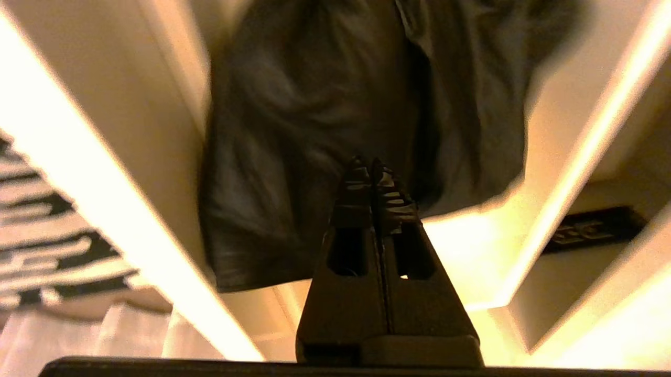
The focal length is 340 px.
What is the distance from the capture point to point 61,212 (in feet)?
1.98

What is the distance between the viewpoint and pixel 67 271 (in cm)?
70.0

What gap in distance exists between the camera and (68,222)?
2.026 feet

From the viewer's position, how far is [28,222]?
1.967ft

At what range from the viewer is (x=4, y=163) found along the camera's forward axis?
1.699 ft
